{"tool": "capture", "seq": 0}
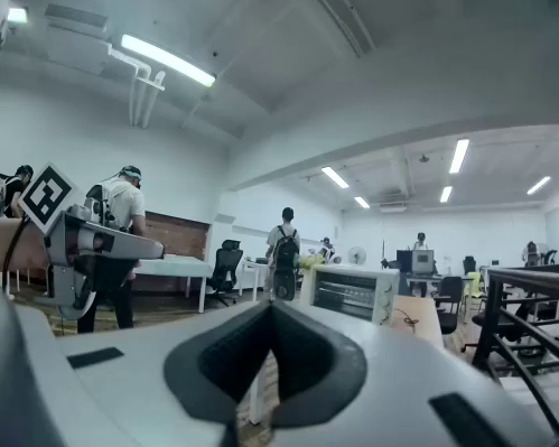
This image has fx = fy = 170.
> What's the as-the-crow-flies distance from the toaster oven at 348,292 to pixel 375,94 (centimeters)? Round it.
approx 188 centimetres
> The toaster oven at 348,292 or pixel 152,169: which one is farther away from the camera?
It would be pixel 152,169.
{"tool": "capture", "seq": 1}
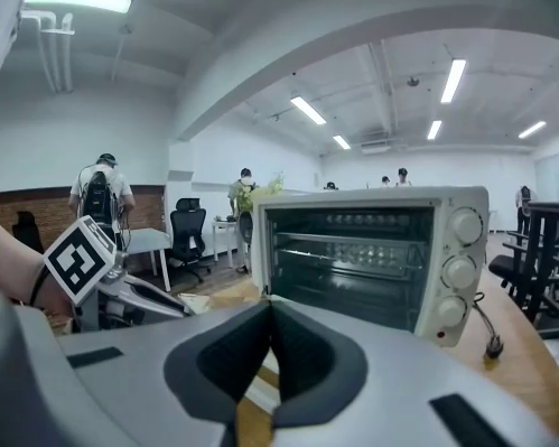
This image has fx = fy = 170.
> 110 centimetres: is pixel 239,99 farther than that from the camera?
Yes.
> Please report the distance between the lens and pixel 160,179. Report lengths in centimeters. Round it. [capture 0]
Estimated at 241 centimetres.
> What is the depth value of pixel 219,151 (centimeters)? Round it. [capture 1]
The depth is 295 centimetres.
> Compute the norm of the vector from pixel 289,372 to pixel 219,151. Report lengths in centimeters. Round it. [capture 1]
It comes to 341 centimetres.
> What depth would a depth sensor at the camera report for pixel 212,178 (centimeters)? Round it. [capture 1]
It's about 290 centimetres away.
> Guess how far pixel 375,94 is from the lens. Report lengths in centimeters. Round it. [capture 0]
Its depth is about 134 centimetres.
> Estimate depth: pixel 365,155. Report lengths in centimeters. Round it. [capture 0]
Close to 346 centimetres.
